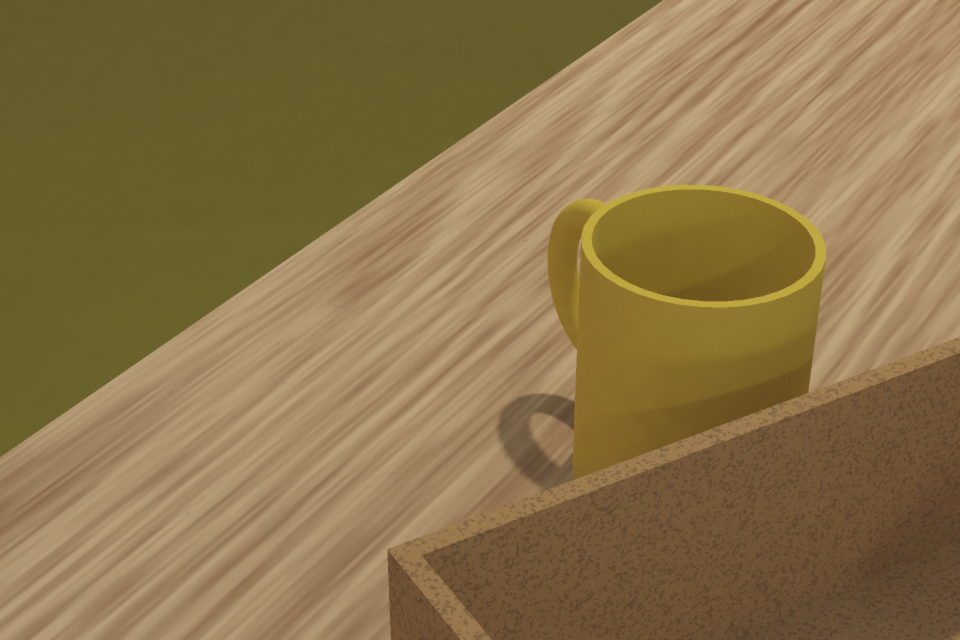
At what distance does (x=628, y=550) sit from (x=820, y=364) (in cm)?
18.5

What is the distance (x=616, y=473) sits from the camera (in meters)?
0.404

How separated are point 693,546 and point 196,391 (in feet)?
0.672

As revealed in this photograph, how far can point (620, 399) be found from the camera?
1.574ft

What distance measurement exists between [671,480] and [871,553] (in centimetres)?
9.2

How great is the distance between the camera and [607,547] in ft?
1.350

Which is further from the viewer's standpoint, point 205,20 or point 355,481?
point 205,20

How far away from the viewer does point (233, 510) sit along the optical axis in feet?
1.674

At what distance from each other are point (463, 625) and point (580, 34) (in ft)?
7.013

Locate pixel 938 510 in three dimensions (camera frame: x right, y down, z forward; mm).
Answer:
(132, 55, 480)

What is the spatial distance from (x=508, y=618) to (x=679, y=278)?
0.518 feet

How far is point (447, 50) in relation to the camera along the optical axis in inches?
94.01

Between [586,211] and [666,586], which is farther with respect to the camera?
[586,211]

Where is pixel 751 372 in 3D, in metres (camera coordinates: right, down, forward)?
(0.076, 0.015, 0.466)

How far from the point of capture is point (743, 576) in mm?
447

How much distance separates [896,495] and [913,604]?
1.27 inches

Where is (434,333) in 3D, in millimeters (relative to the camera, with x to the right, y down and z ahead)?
(-16, 5, 593)

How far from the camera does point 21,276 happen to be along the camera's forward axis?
6.116 ft

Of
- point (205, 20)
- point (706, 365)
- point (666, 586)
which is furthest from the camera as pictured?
point (205, 20)

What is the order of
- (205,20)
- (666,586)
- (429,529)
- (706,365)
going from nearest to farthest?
(666,586)
(706,365)
(429,529)
(205,20)

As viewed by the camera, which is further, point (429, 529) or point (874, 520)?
point (429, 529)

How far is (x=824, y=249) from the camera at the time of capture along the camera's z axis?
1.567 ft

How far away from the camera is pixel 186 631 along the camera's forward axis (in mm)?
466
